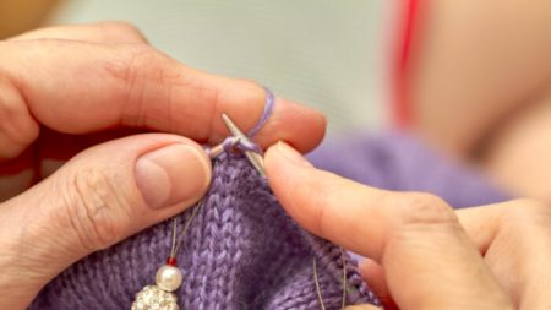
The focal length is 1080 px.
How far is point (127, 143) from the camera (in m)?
0.275
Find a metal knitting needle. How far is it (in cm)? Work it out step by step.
Location: (246, 141)
Endpoints: (224, 114), (265, 177)
Apparent size = √((265 - 224)² + (177 - 114)²) = 75 px
Real size ≈ 1.9 cm
Depth = focal length × real size / apparent size = 1080 × 1.9 / 75 = 27.4 cm
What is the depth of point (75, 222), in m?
0.263
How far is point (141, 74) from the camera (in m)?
0.289
